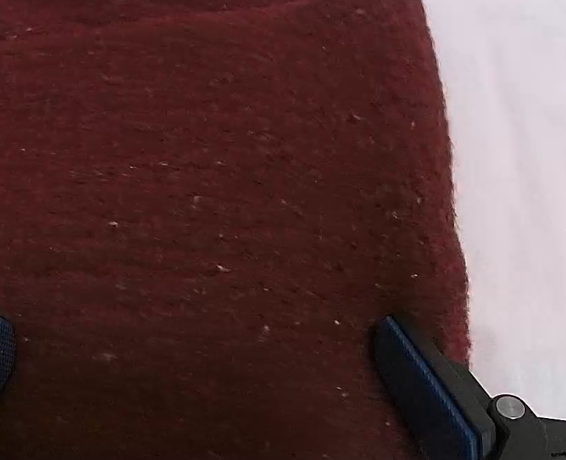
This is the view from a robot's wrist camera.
[INFO] estimated depth of the point at (242, 388): 0.098 m.
[INFO] estimated depth of the point at (165, 375): 0.096 m.
[INFO] estimated depth of the point at (550, 292): 0.137 m.
[INFO] estimated depth of the point at (414, 353): 0.095 m.
[INFO] estimated depth of the point at (147, 219): 0.107 m.
